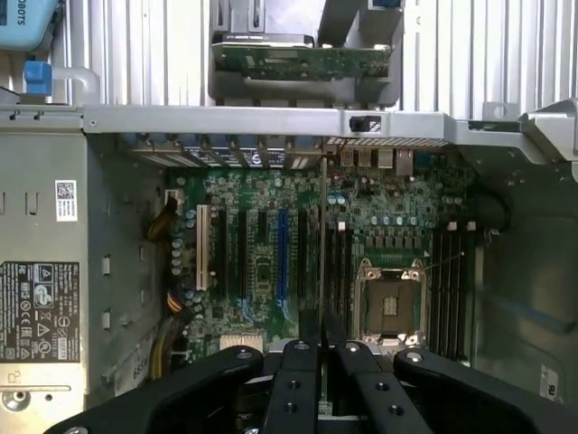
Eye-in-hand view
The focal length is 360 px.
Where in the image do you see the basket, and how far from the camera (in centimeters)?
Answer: No basket visible
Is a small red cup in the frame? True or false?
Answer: False
I need the actual distance from pixel (x=560, y=362) to the CPU socket at (x=389, y=303), not the on-screen one. Report lengths in centimeters. Number only.
Answer: 14.9
